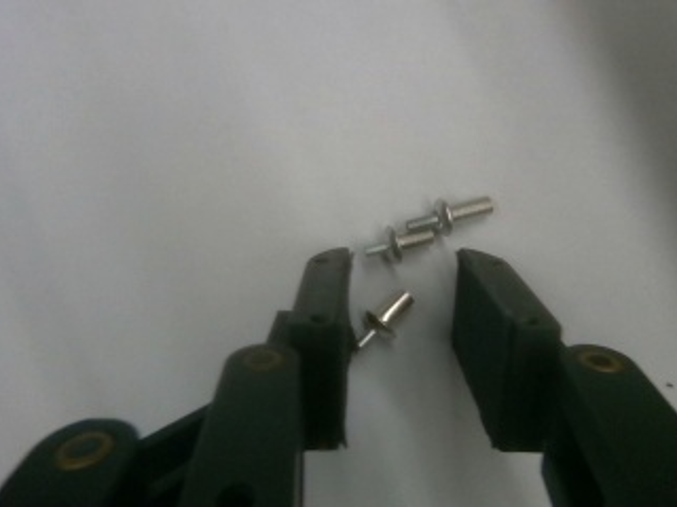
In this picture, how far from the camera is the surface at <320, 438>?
7.4 cm
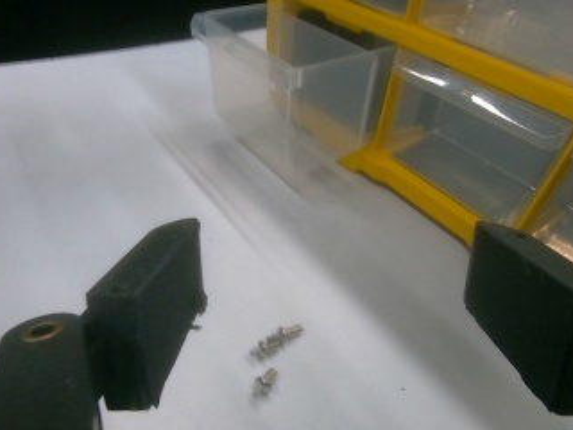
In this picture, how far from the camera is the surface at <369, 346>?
20.6 cm
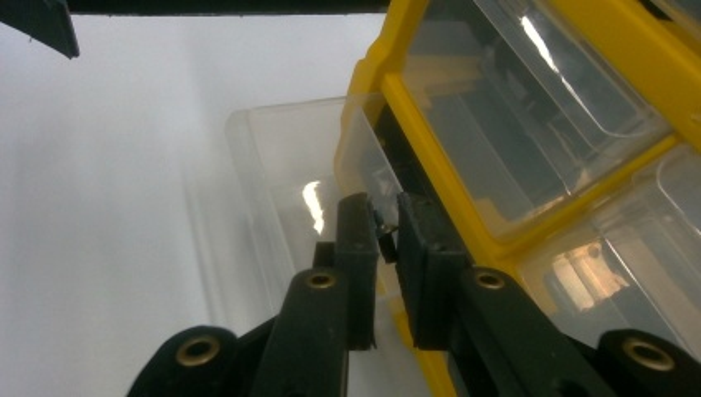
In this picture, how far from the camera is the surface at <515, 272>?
15.6 cm
